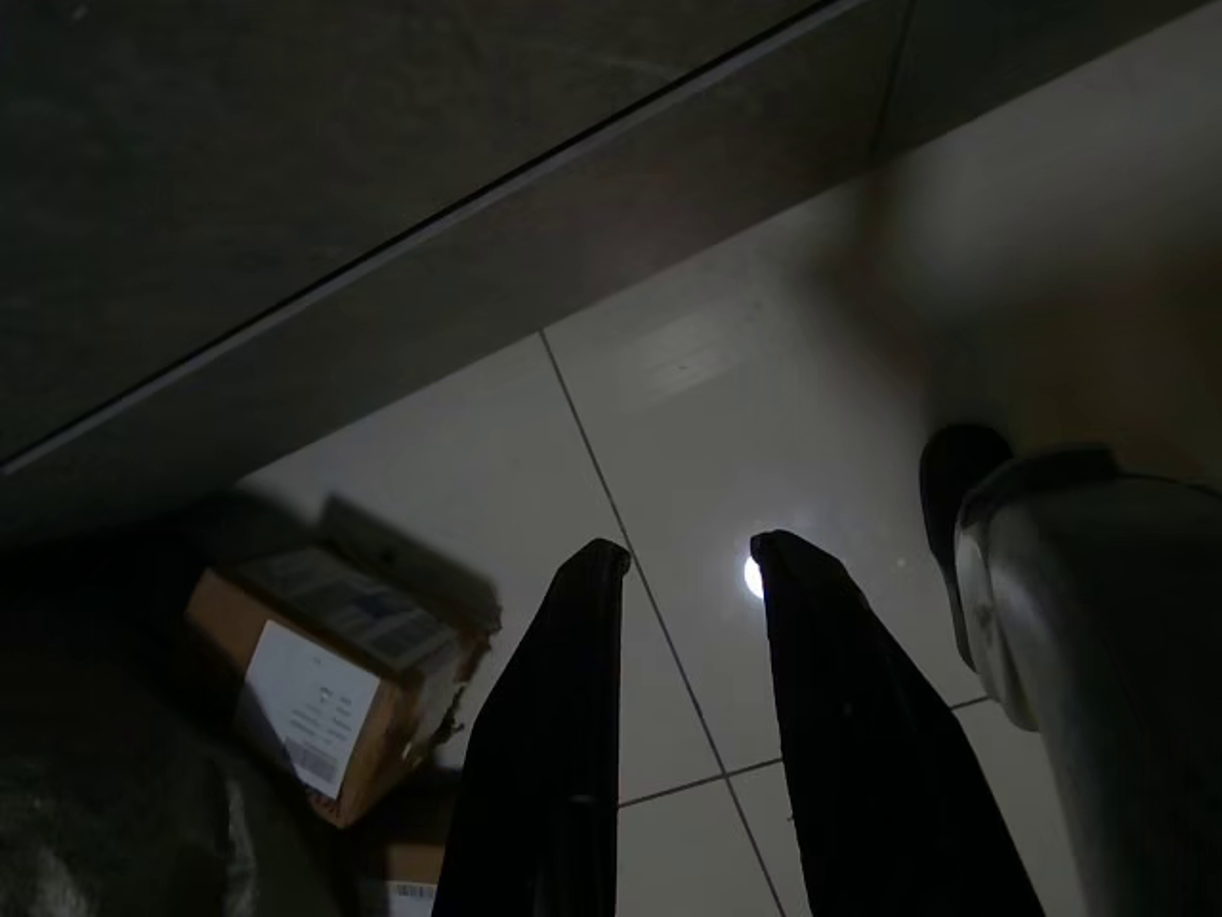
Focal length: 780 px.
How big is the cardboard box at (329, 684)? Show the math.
Real size ≈ 23.0 cm
Edges: (190, 607), (434, 743)
Size in the image = √((434 - 190)² + (743 - 607)²) = 279 px
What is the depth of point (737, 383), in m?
0.665
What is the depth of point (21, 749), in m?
0.446
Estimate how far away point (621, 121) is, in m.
0.316
